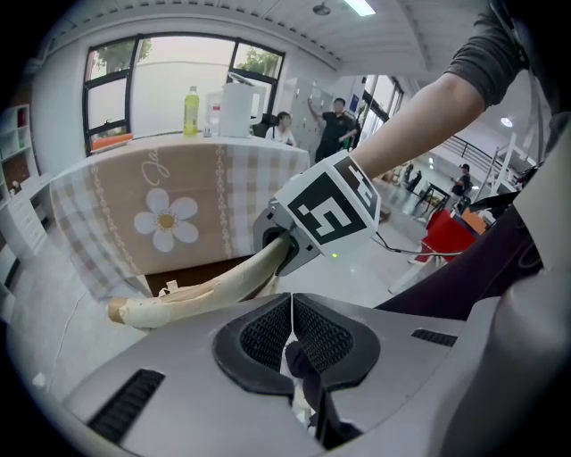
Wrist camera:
Give me the depth of the rail near 201,290. (in mm) Number only. -> 114
Guess how far point 266,178 is from the lens. (in mm) Number only. -> 404
Which is farther away in this picture, point 265,264 or point 228,191? -> point 228,191
